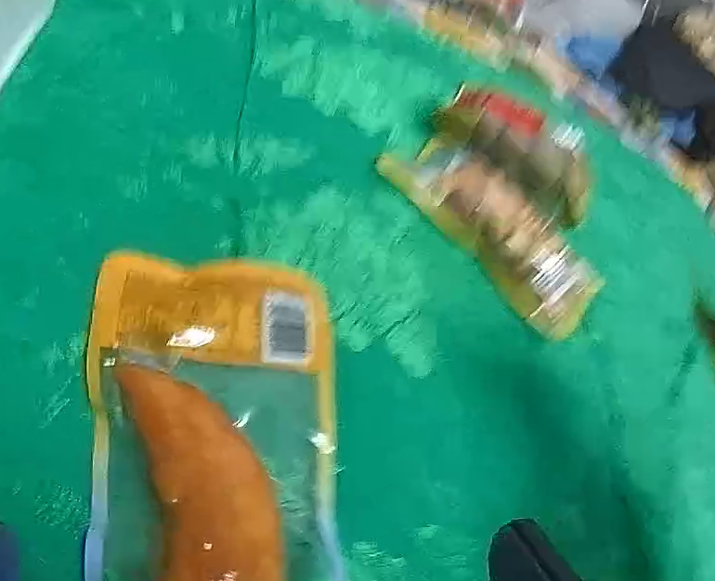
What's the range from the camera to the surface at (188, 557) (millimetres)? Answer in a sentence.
The surface at (188, 557) sits about 141 millimetres away.
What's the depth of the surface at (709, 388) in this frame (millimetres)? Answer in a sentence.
Its depth is about 398 millimetres.
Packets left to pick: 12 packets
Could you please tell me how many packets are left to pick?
There are 12 packets left to pick.
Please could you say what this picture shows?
It shows a slightly blurry view of packaged food items lying on a green surface.
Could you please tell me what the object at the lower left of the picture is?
A clear-fronted food packet with a curved orange-brown item inside
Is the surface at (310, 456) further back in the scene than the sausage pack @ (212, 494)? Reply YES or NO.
YES.
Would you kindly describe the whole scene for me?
Several packaged food items with yellow or orange edging lie on a bright green surface. The one nearest the camera has a clear window and a barcode, while those further away are blurred. Beyond the edge of the surface there is a blurry, cluttered background, and a dark tip pokes in at the bottom.
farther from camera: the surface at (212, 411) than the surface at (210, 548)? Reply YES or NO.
YES.
